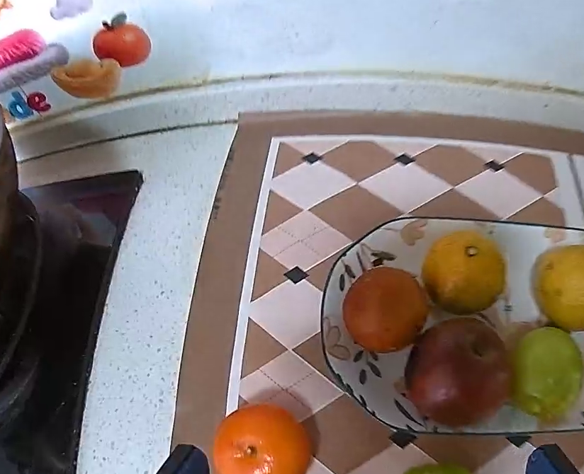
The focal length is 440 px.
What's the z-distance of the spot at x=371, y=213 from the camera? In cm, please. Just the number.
35.8
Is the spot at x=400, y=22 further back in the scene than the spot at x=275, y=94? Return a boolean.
false
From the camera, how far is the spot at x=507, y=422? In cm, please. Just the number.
23.3
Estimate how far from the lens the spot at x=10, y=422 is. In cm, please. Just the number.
31.4
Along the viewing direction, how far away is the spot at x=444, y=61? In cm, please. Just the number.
36.5
